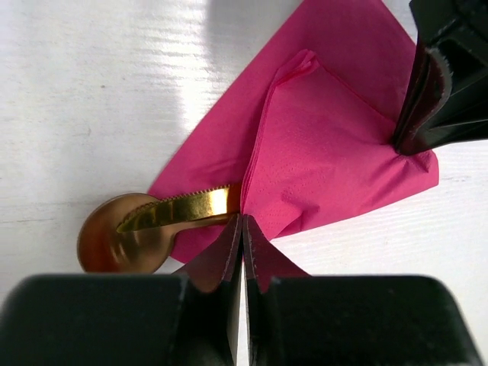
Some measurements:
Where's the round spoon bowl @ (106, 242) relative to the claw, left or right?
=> Left.
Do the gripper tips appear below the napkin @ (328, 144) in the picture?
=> Yes.
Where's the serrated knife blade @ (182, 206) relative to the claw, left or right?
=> Left.
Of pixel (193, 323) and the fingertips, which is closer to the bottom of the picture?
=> Pixel (193, 323).
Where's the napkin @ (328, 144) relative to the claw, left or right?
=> Right.
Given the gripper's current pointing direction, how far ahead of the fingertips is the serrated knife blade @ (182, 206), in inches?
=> About 0.7 inches.
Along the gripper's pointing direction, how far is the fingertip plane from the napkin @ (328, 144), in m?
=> About 0.056 metres.
